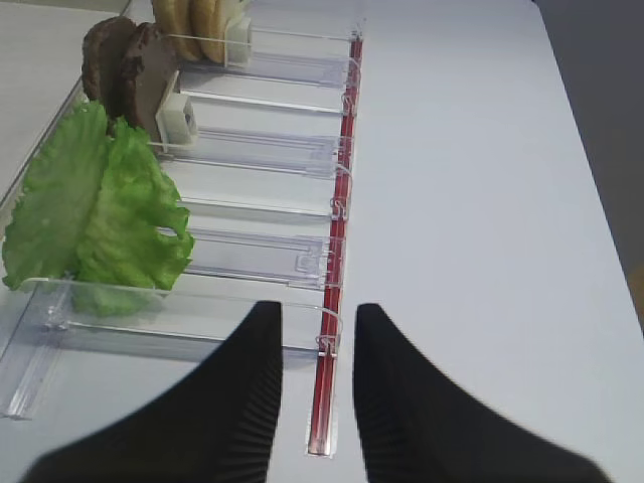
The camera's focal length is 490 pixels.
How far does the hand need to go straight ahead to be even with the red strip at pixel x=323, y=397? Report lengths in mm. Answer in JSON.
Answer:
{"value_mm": 121}
